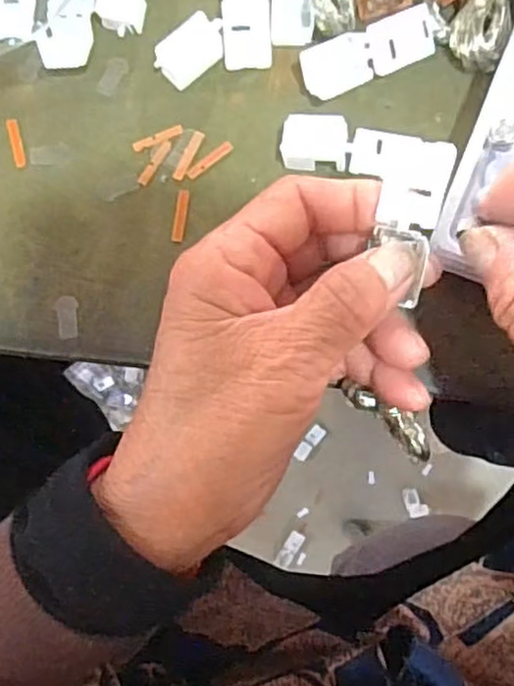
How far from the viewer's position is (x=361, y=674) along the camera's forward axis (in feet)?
0.993

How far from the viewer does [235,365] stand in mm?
202

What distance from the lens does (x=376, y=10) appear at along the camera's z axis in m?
0.290

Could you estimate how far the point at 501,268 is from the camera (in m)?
0.202

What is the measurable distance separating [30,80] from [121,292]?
10.3 cm

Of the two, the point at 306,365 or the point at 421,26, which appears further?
the point at 421,26

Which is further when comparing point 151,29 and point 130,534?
point 151,29

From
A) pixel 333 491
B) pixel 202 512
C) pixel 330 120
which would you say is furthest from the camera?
pixel 333 491

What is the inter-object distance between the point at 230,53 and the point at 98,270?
10.6 cm

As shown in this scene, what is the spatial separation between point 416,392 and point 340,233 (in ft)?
0.196

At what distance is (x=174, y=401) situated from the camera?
204mm

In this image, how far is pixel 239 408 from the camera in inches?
7.85

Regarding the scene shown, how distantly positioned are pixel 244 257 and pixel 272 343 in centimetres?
3.0

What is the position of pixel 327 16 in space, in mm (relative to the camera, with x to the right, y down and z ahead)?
(28, -130, 277)

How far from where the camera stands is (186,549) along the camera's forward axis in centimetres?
21.0

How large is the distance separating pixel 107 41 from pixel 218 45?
0.049m

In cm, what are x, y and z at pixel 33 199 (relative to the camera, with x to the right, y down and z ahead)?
(-9.4, -6.0, 28.6)

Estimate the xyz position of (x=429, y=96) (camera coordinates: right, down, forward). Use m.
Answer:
(0.072, -0.103, 0.290)

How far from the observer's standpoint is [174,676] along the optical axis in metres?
0.330

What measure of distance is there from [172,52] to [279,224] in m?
0.109

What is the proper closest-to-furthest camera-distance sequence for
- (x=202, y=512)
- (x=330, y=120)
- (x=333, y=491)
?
(x=202, y=512) < (x=330, y=120) < (x=333, y=491)

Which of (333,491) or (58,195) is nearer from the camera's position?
(58,195)

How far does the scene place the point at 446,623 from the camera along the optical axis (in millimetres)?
370
